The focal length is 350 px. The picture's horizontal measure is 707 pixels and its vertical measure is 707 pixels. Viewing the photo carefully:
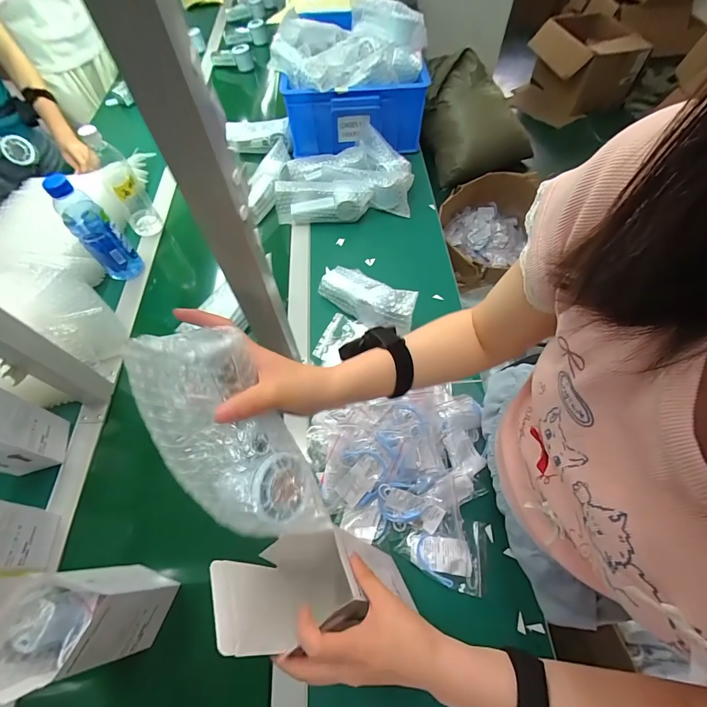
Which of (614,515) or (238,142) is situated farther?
(238,142)

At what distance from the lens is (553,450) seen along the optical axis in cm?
25.2

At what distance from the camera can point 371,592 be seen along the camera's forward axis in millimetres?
318

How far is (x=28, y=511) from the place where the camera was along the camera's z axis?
469mm

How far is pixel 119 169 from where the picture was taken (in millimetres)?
722

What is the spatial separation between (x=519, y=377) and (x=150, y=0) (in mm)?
497

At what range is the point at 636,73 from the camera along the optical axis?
6.427ft

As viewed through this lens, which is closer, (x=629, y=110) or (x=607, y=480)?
(x=607, y=480)

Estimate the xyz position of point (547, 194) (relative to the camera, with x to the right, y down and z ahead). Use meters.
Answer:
(0.144, -0.118, 0.263)

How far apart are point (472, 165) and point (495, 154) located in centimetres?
14.0

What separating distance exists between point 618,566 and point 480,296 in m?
1.134

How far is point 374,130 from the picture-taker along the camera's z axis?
2.848ft

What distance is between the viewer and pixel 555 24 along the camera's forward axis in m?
1.746

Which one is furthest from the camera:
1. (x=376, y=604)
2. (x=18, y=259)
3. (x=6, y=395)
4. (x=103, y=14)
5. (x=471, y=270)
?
(x=471, y=270)

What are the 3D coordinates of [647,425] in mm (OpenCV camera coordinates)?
(156, 38, 188)

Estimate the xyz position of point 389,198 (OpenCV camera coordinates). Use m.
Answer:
(0.081, -0.348, 0.795)

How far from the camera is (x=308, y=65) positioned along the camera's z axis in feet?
2.571

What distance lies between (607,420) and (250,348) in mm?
253

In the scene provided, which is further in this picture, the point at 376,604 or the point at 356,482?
the point at 356,482

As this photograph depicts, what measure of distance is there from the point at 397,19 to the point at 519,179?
34.38 inches

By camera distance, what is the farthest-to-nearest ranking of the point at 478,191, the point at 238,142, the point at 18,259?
the point at 478,191 → the point at 238,142 → the point at 18,259

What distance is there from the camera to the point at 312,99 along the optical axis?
2.639ft

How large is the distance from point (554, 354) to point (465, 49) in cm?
195.8
